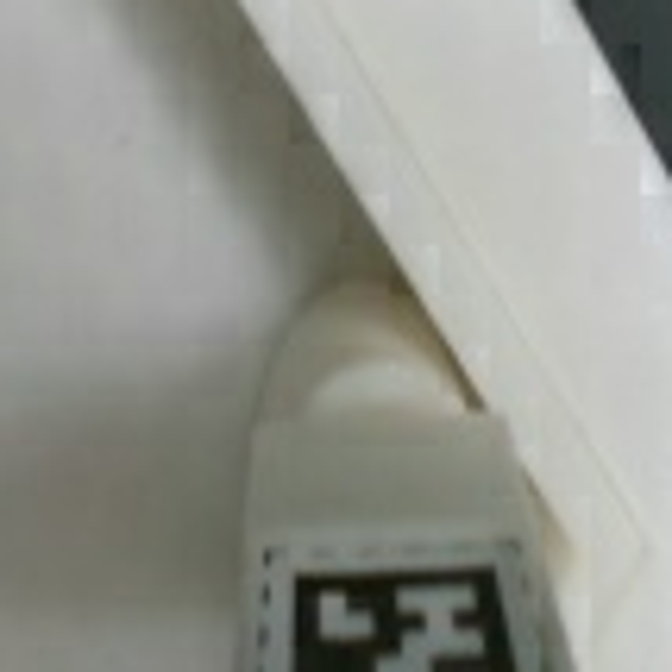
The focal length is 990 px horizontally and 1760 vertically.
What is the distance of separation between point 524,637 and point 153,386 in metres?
0.079

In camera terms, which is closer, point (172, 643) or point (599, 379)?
point (599, 379)

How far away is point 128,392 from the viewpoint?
0.148m

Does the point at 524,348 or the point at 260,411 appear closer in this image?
the point at 524,348

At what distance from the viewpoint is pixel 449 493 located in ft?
0.320

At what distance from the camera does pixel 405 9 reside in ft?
0.382

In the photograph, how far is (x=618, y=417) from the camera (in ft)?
0.411

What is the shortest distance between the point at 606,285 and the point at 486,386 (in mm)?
16

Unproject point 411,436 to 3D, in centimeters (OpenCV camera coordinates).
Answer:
(0.8, 0.6, 11.0)

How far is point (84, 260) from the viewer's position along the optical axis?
145 millimetres

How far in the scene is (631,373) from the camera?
125mm

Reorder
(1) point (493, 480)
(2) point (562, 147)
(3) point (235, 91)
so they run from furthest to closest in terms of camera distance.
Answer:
(3) point (235, 91) > (2) point (562, 147) > (1) point (493, 480)

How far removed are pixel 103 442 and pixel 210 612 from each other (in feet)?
0.072

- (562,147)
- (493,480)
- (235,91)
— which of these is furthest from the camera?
(235,91)

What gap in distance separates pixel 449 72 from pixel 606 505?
38 millimetres

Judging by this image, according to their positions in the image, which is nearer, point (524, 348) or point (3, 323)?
point (524, 348)

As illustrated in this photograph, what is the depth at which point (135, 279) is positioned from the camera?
14.6 cm

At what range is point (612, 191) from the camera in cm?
12.1

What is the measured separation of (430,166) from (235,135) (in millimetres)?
36

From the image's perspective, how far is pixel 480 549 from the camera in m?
0.091

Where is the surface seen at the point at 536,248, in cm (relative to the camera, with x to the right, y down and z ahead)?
(2.5, -0.6, 12.2)

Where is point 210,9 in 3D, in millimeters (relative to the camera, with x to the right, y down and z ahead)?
(-18, -26, 141)

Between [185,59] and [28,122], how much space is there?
0.074ft
